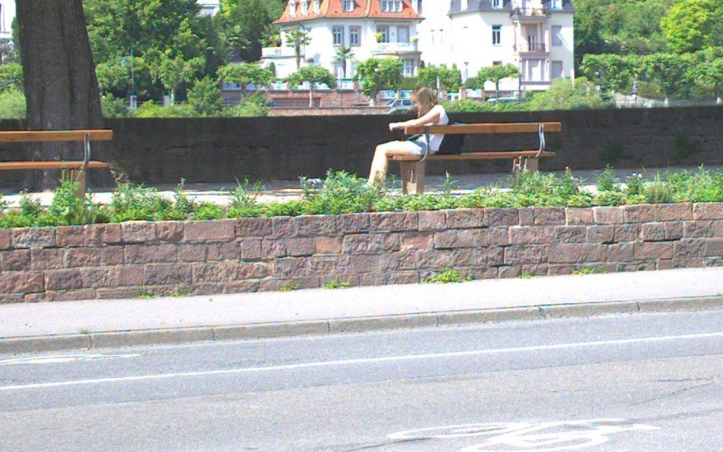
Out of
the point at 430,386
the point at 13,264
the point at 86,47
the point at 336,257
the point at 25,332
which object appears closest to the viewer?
the point at 430,386

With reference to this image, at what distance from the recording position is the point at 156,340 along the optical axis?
1791 cm

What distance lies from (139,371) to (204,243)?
633cm

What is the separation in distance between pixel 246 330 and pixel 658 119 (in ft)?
63.0

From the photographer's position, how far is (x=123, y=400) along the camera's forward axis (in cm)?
1312

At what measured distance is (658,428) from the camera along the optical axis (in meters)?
11.6

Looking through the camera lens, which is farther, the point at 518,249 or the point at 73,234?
the point at 518,249

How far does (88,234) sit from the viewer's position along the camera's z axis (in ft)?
68.1

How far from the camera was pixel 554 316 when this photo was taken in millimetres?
19657

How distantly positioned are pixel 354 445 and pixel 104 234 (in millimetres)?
9937

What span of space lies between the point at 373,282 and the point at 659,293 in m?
2.81

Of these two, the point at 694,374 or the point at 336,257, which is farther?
the point at 336,257

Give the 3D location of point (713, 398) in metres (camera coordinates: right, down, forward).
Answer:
(1.94, 0.94, 12.91)

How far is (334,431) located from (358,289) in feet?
33.3

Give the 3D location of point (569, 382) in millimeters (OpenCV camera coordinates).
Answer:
(1197, 895, 13534)

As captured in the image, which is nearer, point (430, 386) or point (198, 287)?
point (430, 386)

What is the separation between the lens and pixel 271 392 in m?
13.3

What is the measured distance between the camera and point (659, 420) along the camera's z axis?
12.0 meters

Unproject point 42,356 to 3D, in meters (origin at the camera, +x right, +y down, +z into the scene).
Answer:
(-2.29, 0.94, 17.07)

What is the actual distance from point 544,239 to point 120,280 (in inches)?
177

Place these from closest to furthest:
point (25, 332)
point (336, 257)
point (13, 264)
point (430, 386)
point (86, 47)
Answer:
point (430, 386) < point (25, 332) < point (13, 264) < point (336, 257) < point (86, 47)

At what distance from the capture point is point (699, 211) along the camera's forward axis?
23.9 m

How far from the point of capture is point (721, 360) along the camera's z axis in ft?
48.0
